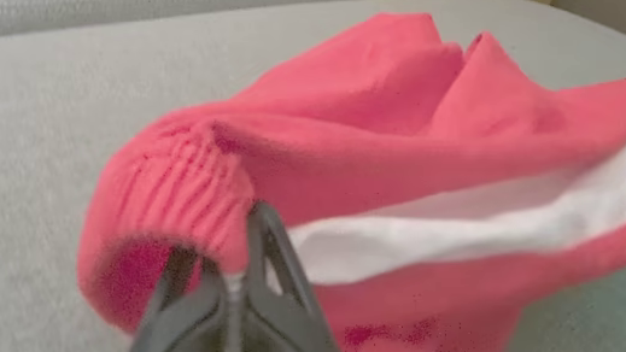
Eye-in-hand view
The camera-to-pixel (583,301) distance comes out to 25.7 centimeters.
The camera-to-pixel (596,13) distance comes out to 95.6 centimeters.
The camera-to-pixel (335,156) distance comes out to 13.6 centimeters.
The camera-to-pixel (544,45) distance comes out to 52.1 centimeters.
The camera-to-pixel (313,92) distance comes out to 20.1 centimeters.
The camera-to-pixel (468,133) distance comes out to 21.2 centimeters.
